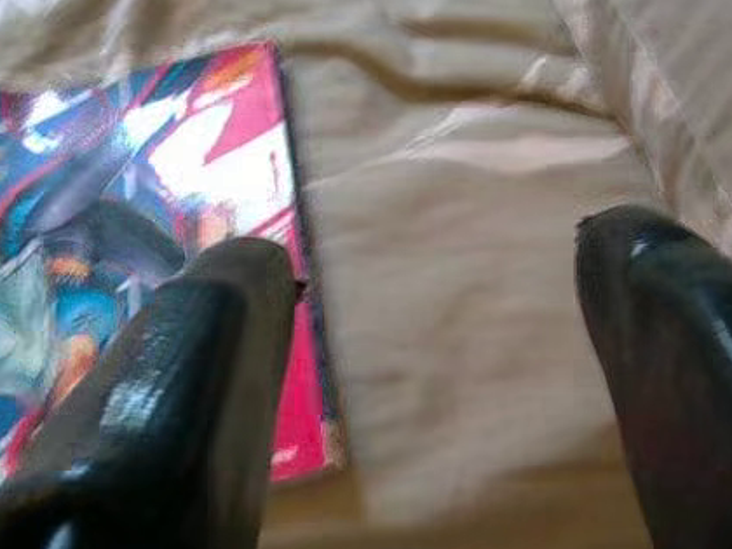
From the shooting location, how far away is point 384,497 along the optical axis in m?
0.250

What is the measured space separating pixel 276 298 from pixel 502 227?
8.40 inches

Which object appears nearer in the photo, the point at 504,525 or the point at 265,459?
the point at 265,459

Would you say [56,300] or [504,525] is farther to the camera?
[56,300]

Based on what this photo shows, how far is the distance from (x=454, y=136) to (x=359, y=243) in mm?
67

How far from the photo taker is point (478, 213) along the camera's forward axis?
292mm

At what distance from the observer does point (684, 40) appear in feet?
0.788

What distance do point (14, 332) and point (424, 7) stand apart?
24.0 centimetres

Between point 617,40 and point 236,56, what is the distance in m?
0.180

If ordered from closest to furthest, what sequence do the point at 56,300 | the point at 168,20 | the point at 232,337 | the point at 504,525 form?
the point at 232,337, the point at 504,525, the point at 56,300, the point at 168,20

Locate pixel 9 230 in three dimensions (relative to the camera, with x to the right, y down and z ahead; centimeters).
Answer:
(-15.6, -1.8, 32.2)

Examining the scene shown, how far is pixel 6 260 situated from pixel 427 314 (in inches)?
7.26

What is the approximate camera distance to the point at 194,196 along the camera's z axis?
0.316 m

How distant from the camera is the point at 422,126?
321mm

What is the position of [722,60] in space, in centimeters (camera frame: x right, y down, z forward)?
(11.7, -7.1, 22.5)

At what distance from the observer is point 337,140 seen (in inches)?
12.82

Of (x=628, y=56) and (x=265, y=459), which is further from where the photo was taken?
(x=628, y=56)

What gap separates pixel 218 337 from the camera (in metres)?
0.067

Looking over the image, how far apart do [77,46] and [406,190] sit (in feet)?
0.625

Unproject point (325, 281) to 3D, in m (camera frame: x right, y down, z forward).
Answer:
(-0.017, 0.003, 0.289)

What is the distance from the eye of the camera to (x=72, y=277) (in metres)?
0.306

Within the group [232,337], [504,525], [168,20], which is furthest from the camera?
[168,20]

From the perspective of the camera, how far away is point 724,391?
5.9 cm
